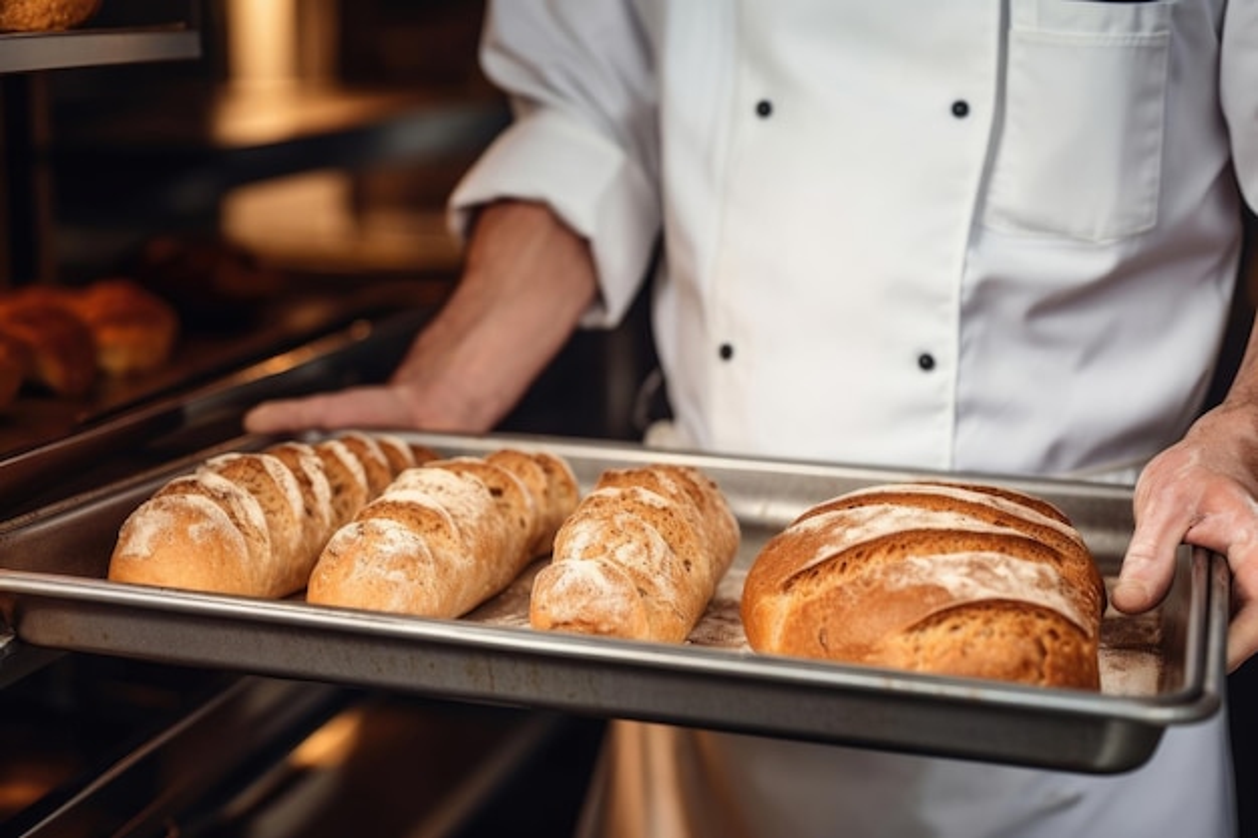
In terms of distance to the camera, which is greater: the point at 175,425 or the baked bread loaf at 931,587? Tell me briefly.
The point at 175,425.
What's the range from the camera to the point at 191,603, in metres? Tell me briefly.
Close to 1.19 m.
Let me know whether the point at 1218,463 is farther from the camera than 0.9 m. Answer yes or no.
yes
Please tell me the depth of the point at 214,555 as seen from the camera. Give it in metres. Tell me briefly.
About 1.29 m from the camera.
